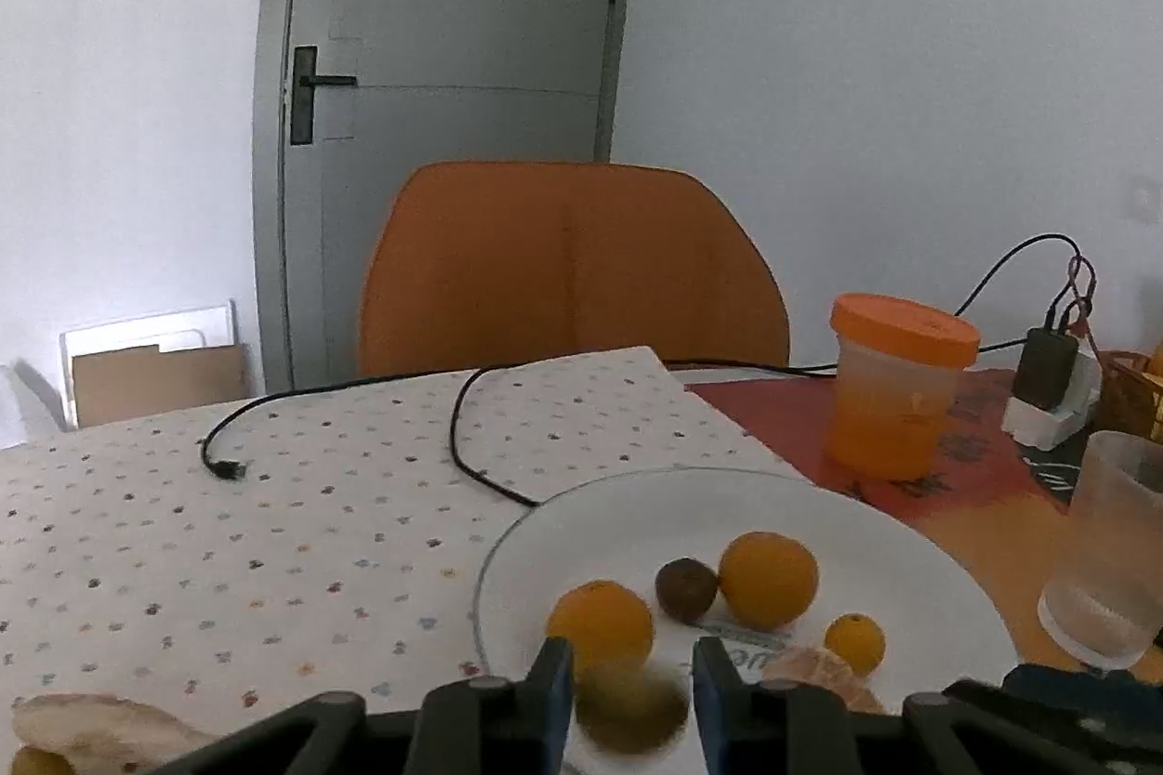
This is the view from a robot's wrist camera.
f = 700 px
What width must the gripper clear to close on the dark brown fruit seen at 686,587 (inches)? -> Just about 1.0 in.
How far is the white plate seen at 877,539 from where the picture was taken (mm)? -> 313 mm, roughly.
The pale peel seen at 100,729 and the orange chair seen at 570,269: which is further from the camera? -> The orange chair lies farther out.
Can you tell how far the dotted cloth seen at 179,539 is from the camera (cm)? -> Its depth is about 29.9 cm.
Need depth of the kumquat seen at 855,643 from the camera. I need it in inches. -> Depth: 10.1 in.
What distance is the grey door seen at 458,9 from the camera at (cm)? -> I'd estimate 129.0 cm.
